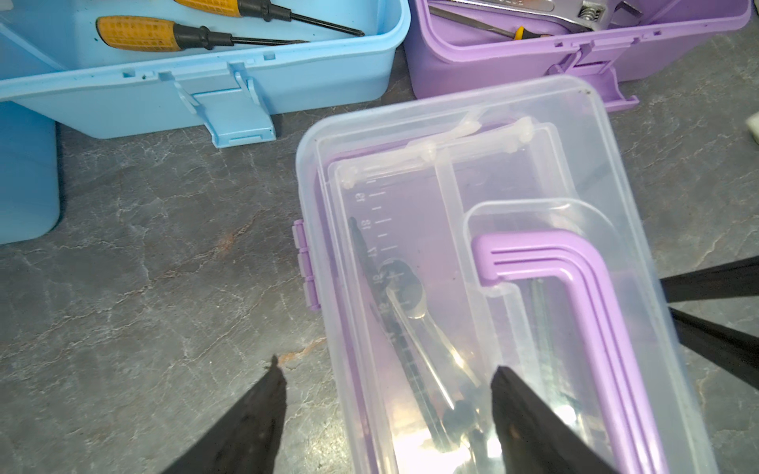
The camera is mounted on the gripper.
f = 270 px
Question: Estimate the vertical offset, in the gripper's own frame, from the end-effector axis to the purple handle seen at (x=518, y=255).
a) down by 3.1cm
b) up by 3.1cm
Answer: b

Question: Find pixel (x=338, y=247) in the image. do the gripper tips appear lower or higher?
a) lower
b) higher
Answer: a

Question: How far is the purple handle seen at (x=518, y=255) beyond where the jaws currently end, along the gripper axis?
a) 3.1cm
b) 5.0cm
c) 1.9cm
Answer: a

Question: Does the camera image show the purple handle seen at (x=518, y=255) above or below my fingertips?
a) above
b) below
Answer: a

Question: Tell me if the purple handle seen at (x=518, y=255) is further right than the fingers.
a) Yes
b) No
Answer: a

